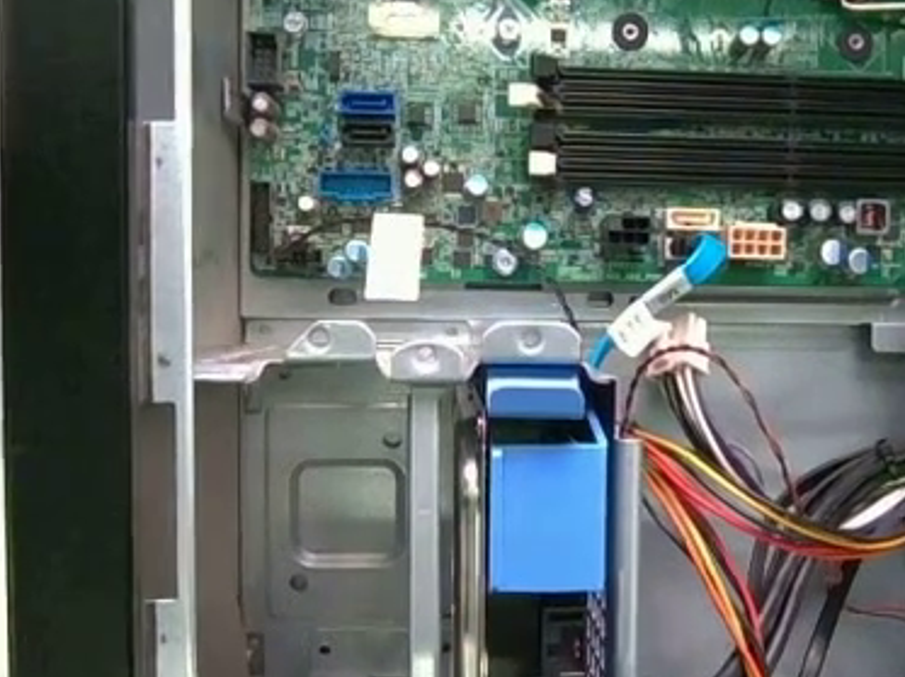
**Question:** Width of the blue bracket at x=549, y=450 please.
A: 5 centimeters
B: 2 centimeters
**Answer:** B

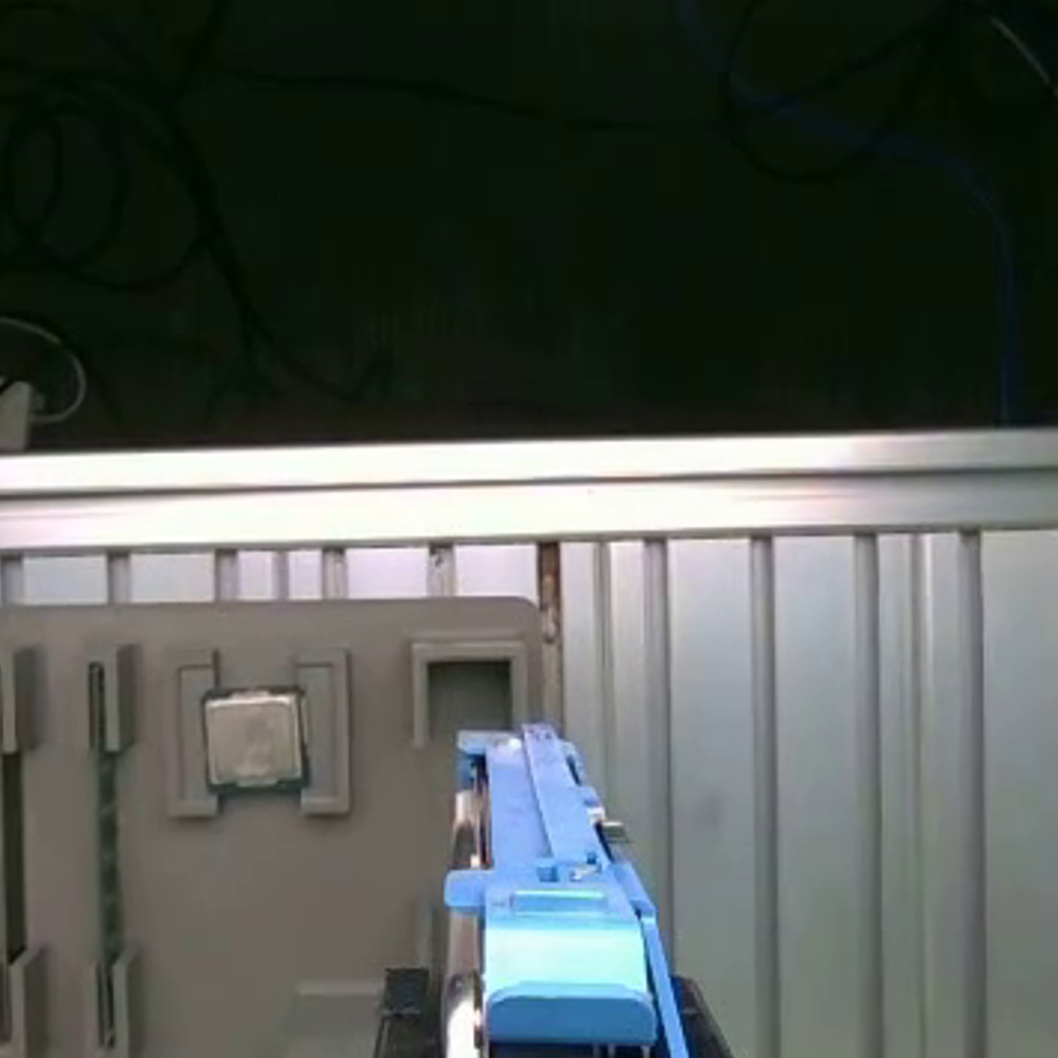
**Question:** Width of the square metal-capped processor chip at x=251, y=725 please.
A: 7 centimeters
B: 2 centimeters
C: 3 centimeters
**Answer:** C

